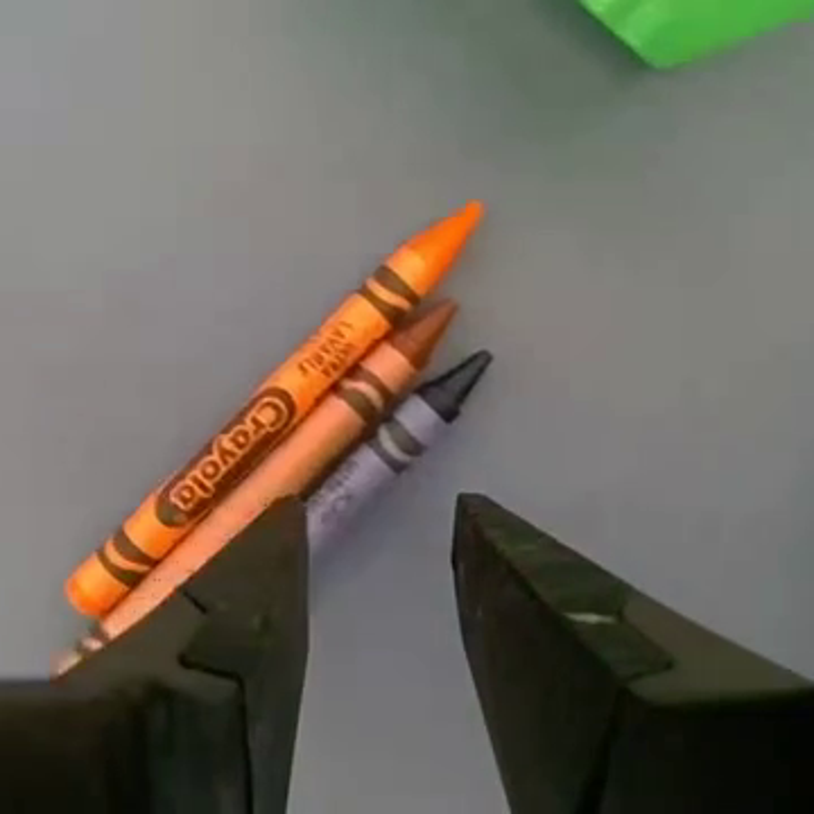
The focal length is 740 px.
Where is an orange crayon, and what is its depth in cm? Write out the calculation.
Pixel: (408, 274)
Edge pixels: (75, 607), (478, 204)
Apparent span = sqrt((478 - 75)^2 + (607 - 204)^2) = 570 px
Actual span ≈ 9.4 cm
Depth = focal length * actual span / apparent span = 740 * 9.4 / 570 = 12.2 cm
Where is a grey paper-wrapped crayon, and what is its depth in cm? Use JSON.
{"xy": [428, 410], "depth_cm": 12.2}
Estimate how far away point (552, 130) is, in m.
0.125
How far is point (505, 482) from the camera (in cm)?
12.8
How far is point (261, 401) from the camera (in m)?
0.119
